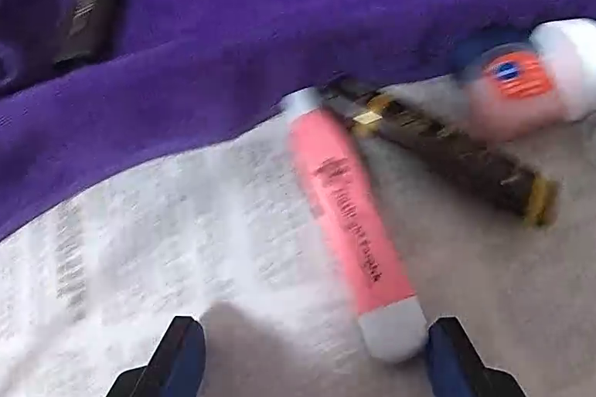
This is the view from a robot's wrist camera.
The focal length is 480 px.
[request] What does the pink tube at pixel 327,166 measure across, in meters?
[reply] 0.015
